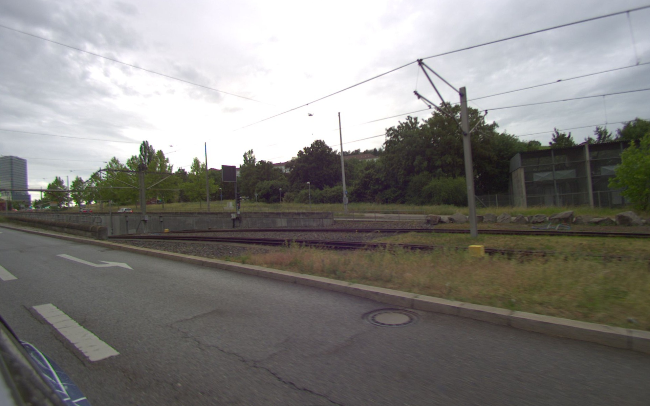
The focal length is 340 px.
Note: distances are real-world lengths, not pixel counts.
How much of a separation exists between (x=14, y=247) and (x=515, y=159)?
46.9 metres

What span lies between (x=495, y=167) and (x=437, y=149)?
33.8ft

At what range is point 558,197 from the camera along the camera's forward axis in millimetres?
32652

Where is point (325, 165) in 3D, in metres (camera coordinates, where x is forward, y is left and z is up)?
(69.95, -1.14, 7.35)

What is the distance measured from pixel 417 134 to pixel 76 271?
4645 centimetres

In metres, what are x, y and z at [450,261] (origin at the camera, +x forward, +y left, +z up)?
(7.75, -3.01, -1.32)

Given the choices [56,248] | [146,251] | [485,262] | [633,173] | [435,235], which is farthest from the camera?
[633,173]

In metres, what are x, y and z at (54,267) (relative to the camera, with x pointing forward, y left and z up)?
(8.63, 6.77, -1.64)

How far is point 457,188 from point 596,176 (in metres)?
15.1

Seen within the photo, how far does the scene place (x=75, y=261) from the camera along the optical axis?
31.3ft

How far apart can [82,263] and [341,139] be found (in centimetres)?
3208

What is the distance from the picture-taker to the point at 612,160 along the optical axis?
119 ft

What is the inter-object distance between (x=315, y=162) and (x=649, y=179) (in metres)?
48.8

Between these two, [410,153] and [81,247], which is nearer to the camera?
[81,247]

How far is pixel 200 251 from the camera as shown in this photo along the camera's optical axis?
1193 centimetres

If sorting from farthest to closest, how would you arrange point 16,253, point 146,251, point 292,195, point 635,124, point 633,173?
1. point 292,195
2. point 635,124
3. point 633,173
4. point 16,253
5. point 146,251

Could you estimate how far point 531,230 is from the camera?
55.6 ft

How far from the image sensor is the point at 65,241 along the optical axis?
15669mm

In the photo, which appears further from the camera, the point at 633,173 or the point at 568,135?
the point at 568,135

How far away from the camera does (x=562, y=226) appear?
17.8 metres

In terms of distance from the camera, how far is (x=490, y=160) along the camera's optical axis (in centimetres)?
5117

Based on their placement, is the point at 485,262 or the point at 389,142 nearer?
the point at 485,262

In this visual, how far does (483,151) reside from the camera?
151ft
